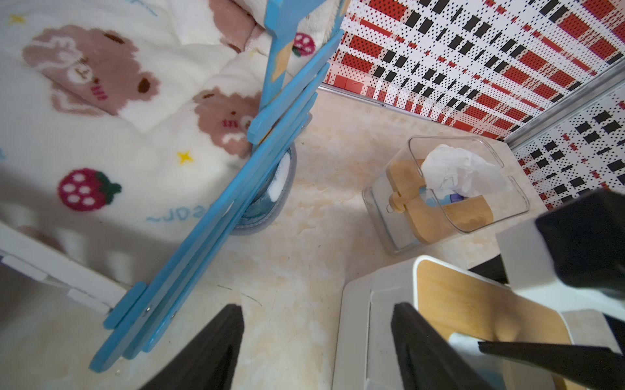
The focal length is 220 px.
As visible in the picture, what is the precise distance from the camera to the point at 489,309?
0.583 ft

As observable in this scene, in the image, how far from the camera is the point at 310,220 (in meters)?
0.284

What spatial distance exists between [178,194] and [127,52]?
0.123 metres

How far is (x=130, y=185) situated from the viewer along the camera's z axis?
153 millimetres

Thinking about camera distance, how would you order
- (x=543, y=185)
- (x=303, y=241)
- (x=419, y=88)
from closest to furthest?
(x=303, y=241) → (x=419, y=88) → (x=543, y=185)

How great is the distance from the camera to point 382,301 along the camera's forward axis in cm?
18.5

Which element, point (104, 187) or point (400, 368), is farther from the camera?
point (104, 187)

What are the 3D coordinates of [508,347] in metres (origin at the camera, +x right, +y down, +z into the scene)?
(0.137, 0.104, 0.157)

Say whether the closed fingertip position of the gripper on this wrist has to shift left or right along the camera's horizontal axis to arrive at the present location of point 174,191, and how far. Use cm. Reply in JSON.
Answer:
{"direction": "left", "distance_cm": 10.2}

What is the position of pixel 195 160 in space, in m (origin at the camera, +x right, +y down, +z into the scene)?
(-0.090, -0.023, 0.163)

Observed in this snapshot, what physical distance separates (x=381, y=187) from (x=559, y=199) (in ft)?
2.060

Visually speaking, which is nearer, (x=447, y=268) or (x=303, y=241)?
(x=447, y=268)

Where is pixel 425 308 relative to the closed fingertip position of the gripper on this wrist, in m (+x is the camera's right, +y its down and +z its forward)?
(0.079, 0.029, 0.065)

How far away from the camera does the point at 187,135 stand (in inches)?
6.60

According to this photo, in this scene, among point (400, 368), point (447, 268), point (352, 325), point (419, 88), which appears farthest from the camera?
point (419, 88)

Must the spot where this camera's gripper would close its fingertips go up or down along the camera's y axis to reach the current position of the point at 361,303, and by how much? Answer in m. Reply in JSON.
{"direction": "down", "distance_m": 0.050}

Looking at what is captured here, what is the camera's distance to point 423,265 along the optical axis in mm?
173

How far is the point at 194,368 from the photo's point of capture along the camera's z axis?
0.061 metres

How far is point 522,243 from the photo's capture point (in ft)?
0.355

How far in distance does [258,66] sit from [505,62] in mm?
558

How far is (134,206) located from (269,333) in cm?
15.6

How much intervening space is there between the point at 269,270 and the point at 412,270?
14.5 centimetres

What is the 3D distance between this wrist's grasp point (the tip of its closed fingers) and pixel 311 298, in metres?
0.157

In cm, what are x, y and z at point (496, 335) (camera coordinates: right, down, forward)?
(14.3, 10.6, 17.3)

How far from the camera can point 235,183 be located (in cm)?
15.4

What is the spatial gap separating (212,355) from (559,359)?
199 mm

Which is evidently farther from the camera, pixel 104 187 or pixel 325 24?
pixel 325 24
